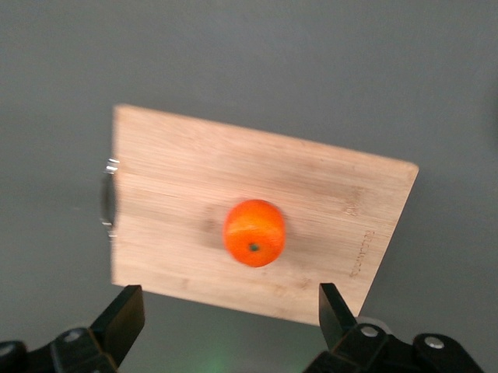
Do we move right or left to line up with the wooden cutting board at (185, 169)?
left

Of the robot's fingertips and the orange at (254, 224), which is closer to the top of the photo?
The orange at (254, 224)

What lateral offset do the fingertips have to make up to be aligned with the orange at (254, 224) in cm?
right 1.4

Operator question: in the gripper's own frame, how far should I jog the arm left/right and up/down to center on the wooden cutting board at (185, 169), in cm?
left 6.4, up 7.0

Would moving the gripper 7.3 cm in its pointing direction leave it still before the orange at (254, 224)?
Yep

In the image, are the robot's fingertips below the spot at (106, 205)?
Yep

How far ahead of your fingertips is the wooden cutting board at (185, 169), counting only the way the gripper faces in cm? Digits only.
18.2

